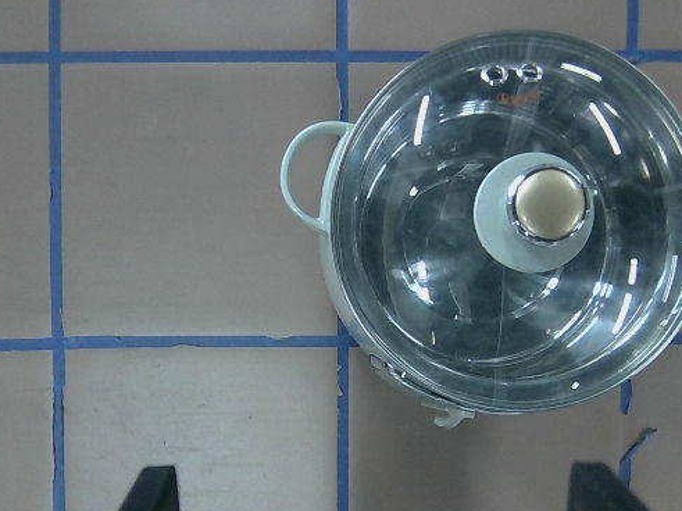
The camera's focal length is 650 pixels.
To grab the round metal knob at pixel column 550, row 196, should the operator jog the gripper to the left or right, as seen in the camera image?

Right

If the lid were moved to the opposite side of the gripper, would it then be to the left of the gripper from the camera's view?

Yes

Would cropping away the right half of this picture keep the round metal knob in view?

No

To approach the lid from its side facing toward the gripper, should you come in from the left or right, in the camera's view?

Left

